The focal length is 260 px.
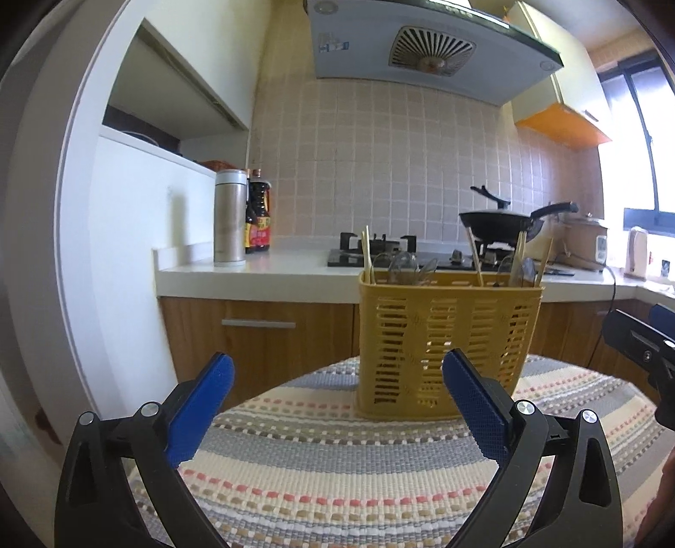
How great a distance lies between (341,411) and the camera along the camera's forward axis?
25.6 centimetres

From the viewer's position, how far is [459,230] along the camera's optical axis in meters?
1.03

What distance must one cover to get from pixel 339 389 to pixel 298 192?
85.3cm

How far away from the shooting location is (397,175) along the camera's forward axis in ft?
3.25

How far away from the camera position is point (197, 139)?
36.12 inches

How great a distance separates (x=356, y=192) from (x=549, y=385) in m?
0.91

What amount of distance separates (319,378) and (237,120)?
3.087 ft

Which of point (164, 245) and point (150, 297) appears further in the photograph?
point (164, 245)

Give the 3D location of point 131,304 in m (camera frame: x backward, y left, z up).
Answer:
(-0.360, 0.367, -0.052)

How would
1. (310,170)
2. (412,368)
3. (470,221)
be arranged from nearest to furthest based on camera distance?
1. (412,368)
2. (470,221)
3. (310,170)

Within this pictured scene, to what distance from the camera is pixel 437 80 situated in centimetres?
86.8

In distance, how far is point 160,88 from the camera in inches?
18.67

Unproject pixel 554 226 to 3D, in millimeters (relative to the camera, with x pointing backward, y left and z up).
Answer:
(-1007, -1130, 260)

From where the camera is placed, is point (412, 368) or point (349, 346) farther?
point (349, 346)

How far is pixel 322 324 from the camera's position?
46.7cm

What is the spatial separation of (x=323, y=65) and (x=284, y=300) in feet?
3.14

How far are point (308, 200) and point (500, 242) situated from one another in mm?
718

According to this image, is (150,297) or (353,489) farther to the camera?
(150,297)

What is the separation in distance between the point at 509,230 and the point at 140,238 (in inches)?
36.43

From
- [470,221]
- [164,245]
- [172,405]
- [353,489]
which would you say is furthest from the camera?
[470,221]

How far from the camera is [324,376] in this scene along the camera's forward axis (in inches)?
12.79

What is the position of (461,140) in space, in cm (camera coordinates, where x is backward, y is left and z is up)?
(-96.1, -54.5, 59.3)

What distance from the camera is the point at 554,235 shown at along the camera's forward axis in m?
1.01
